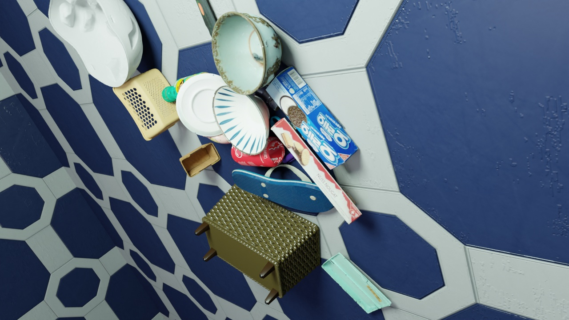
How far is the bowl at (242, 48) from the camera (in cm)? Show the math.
Edge pixels: (246, 13), (246, 95)
True span ≈ 16.4 cm
Apparent span = 95 − 13 = 82 px
Focal length ≈ 410 px
Distance = focal length × true span / apparent span = 410 × 16.4 / 82 = 82.0 cm
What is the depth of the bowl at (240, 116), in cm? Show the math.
Edge pixels: (219, 88), (259, 153)
True span ≈ 18.1 cm
Apparent span = √((259 − 219)² + (153 − 88)²) = 76 px
Distance = focal length × true span / apparent span = 410 × 18.1 / 76 = 97.6 cm
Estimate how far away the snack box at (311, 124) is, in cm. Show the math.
Edge pixels: (276, 75), (347, 160)
True span ≈ 23.1 cm
Apparent span = √((347 − 276)² + (160 − 75)²) = 111 px
Distance = focal length × true span / apparent span = 410 × 23.1 / 111 = 85.3 cm
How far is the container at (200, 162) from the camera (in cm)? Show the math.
Edge pixels: (183, 168), (216, 149)
True span ≈ 11.6 cm
Apparent span = √((216 − 183)² + (168 − 149)²) = 38 px
Distance = focal length × true span / apparent span = 410 × 11.6 / 38 = 125.2 cm
